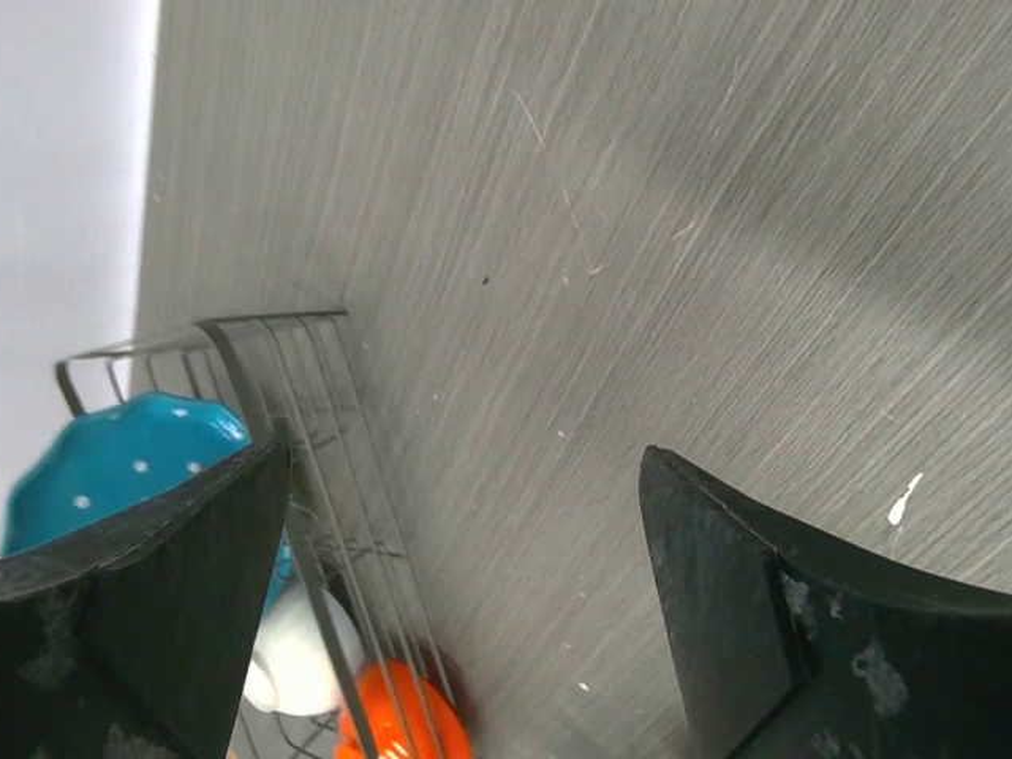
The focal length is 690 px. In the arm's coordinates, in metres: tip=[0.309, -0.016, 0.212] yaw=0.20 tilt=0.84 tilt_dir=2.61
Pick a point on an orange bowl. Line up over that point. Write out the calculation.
Orange bowl: pixel (378, 702)
Where the gripper would land: (763, 296)
Error right in the picture ≈ -0.201 m
Error up in the picture ≈ -0.315 m
Picture right, in the arm's axes = (cos(yaw), sin(yaw)) = (cos(0.20), sin(0.20)) = (0.980, 0.199)
Picture up, in the arm's axes = (-sin(yaw), cos(yaw)) = (-0.199, 0.980)
Move = error right × picture right + error up × picture up = -0.201 × (0.980, 0.199) + (-0.315) × (-0.199, 0.980) = (-0.134, -0.349) m
Goal = tip + move = (0.309, -0.016) + (-0.134, -0.349) = (0.175, -0.365) m
Length of the move = √((-0.134)² + (-0.349)²) = 0.374 m
Lined up before moving (within 0.02 m)? 0.374 ≥ 0.02, so no
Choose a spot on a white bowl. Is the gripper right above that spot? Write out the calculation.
White bowl: pixel (290, 675)
Where the gripper would land: (763, 296)
Error right in the picture ≈ -0.265 m
Error up in the picture ≈ -0.312 m
Picture right, in the arm's axes = (cos(yaw), sin(yaw)) = (cos(0.20), sin(0.20)) = (0.980, 0.199)
Picture up, in the arm's axes = (-sin(yaw), cos(yaw)) = (-0.199, 0.980)
Move = error right × picture right + error up × picture up = -0.265 × (0.980, 0.199) + (-0.312) × (-0.199, 0.980) = (-0.198, -0.358) m
Goal = tip + move = (0.309, -0.016) + (-0.198, -0.358) = (0.111, -0.374) m
Length of the move = √((-0.198)² + (-0.358)²) = 0.409 m
Lined up (within 0.02 m)? 0.409 ≥ 0.02, so no
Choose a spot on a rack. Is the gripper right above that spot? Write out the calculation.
Rack: pixel (294, 399)
Where the gripper would land: (763, 296)
Error right in the picture ≈ -0.323 m
Error up in the picture ≈ -0.127 m
Picture right, in the arm's axes = (cos(yaw), sin(yaw)) = (cos(0.20), sin(0.20)) = (0.980, 0.199)
Picture up, in the arm's axes = (-sin(yaw), cos(yaw)) = (-0.199, 0.980)
Move = error right × picture right + error up × picture up = -0.323 × (0.980, 0.199) + (-0.127) × (-0.199, 0.980) = (-0.291, -0.189) m
Goal = tip + move = (0.309, -0.016) + (-0.291, -0.189) = (0.018, -0.205) m
Length of the move = √((-0.291)² + (-0.189)²) = 0.347 m
Lined up (within 0.02 m)? 0.347 ≥ 0.02, so no
